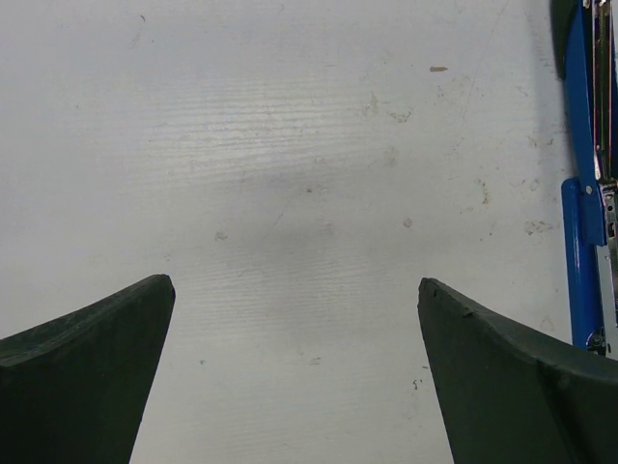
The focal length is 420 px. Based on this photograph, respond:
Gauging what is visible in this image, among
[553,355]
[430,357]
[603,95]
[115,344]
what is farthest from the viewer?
[603,95]

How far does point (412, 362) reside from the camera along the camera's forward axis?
0.328 meters

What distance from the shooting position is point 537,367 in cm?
7.2

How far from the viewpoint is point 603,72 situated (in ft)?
0.896

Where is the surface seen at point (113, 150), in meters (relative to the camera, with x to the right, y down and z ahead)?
(-0.136, -0.056, 0.289)

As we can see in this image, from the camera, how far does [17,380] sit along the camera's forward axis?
71mm

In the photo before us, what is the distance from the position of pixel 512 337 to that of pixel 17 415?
0.096m

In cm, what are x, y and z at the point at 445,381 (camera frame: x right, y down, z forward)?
(3.9, 4.3, 12.0)

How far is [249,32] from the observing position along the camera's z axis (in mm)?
282

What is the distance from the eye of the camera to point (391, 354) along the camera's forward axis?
0.326m

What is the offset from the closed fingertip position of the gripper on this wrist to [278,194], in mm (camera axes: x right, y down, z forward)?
(-17, -45, 152)

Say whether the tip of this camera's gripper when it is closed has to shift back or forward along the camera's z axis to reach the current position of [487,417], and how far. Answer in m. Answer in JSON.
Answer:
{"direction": "back", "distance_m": 0.058}

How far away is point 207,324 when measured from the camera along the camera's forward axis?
313 millimetres

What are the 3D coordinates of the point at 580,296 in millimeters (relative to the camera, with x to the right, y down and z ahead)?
(210, 50, 320)

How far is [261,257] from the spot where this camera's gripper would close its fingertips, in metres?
0.161

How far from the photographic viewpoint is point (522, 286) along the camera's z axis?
324 millimetres

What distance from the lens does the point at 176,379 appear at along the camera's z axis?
31.8 cm

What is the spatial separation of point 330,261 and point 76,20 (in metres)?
0.237

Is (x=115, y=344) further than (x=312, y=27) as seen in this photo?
No

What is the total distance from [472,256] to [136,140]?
10.20 inches

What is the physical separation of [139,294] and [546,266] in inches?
12.17

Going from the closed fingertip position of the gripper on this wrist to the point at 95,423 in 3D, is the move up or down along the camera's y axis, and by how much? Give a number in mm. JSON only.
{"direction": "down", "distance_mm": 26}

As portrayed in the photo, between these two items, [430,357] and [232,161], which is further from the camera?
[232,161]

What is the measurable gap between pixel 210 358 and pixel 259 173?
145mm

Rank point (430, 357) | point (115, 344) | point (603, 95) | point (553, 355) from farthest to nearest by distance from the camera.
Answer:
point (603, 95) → point (430, 357) → point (115, 344) → point (553, 355)

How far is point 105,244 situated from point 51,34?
0.143 m
